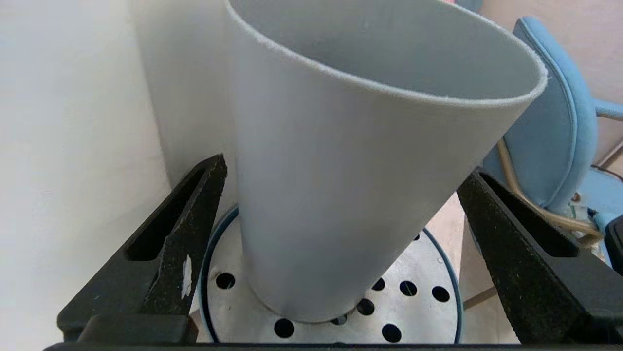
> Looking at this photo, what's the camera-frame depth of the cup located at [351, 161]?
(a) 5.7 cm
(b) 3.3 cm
a
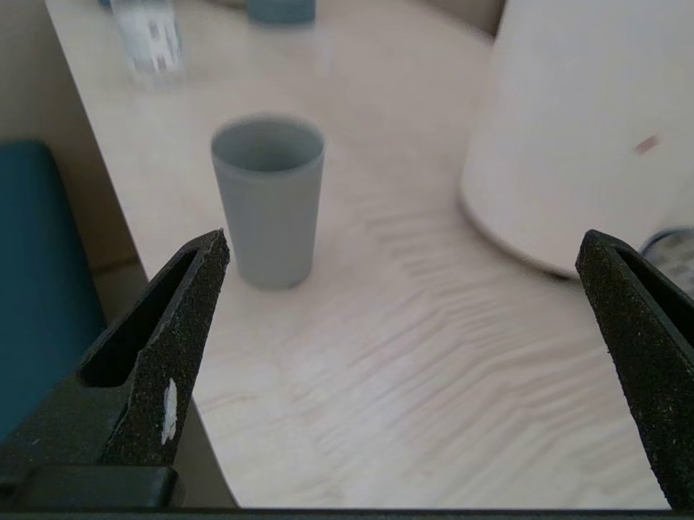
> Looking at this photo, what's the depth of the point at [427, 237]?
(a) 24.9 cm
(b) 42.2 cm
b
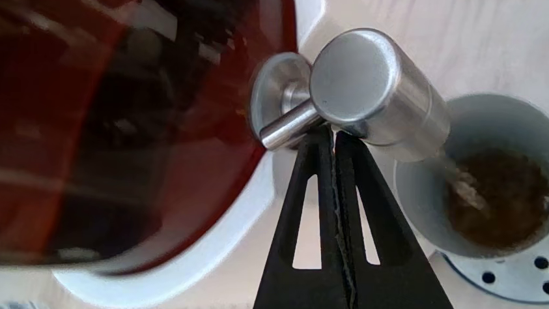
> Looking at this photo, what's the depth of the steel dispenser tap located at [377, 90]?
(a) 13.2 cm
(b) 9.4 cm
b
